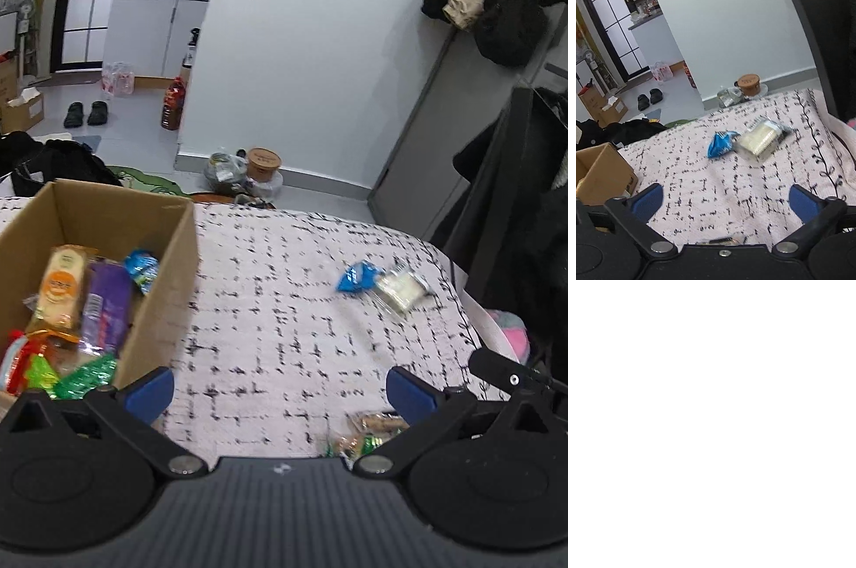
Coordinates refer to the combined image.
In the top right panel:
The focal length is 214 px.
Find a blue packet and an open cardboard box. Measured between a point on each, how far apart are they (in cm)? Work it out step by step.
Blue packet: at (721, 143), depth ≈ 33.9 cm
Open cardboard box: at (605, 172), depth ≈ 33.0 cm
Difference in the image plane ≈ 21.2 cm
Depth difference = 33.9 - 33.0 = 0.9 cm
Distance = √(difference in the image plane² + depth difference²) = √(21.2² + 0.9²) = 21.2 cm
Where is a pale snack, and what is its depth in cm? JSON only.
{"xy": [761, 140], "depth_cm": 32.2}
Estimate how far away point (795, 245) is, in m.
0.057
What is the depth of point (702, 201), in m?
0.309
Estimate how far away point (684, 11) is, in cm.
114.4
